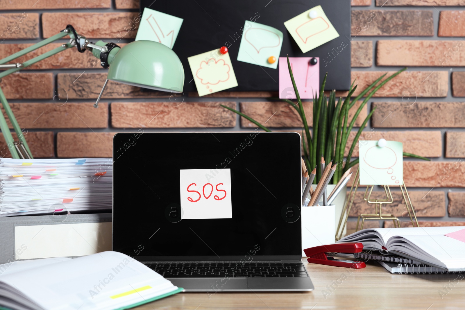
Can the hand, opened 7 inches, get around the memo clip stand at [377, 207]? True or false?
True

Can the hand, opened 6 inches, get around the laptop at [211, 208]? True or false?
False

Can the hand, opened 2 inches, get around the sticky note at [311, 28]? True or false?
False

